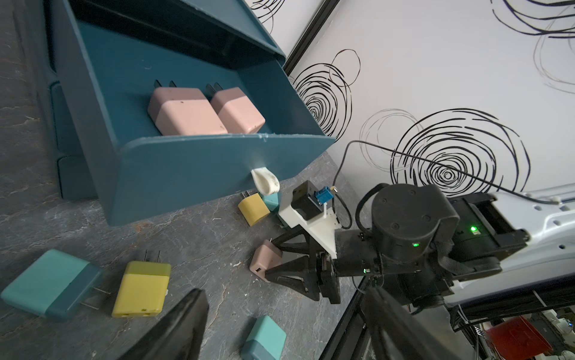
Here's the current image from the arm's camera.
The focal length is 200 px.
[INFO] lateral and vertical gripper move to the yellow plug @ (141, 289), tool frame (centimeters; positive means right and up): -14.4, -9.1
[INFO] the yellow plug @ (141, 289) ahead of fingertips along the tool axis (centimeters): 7.1
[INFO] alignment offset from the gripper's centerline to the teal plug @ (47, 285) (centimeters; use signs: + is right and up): -19.6, -5.7
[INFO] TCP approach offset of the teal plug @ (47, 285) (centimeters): 4.9
